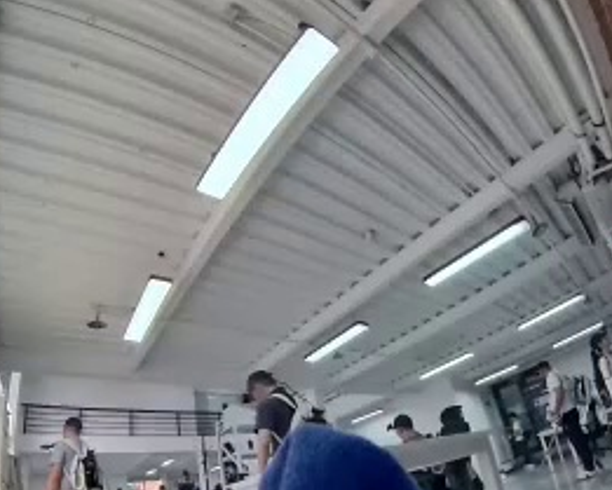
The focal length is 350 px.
Farther one, pixel x=52, y=287 or pixel x=418, y=132?
A: pixel x=52, y=287
B: pixel x=418, y=132
A: pixel x=52, y=287
So how far is pixel x=226, y=291 from pixel x=376, y=205?
A: 1.08 m
B: 0.63 m
C: 3.12 m
D: 1.83 m
D: 1.83 m
If I'm looking through this camera, how far away is pixel x=465, y=158?
A: 1.73 m
B: 4.80 m
C: 2.88 m
D: 1.04 m
C: 2.88 m
How much is the distance from pixel x=505, y=59 to pixel x=549, y=151?
A: 1.64 m
B: 0.97 m
B: 0.97 m
Say which is nearer to the lens: pixel x=505, y=59 or pixel x=549, y=151.
A: pixel x=549, y=151
B: pixel x=505, y=59
B: pixel x=505, y=59
How far is pixel x=376, y=205 from where the picture was taken?
A: 3.18 m
B: 1.52 m
A: 3.18 m
Estimate depth: pixel x=226, y=291.
A: 3.83 m
B: 2.12 m
A: 3.83 m
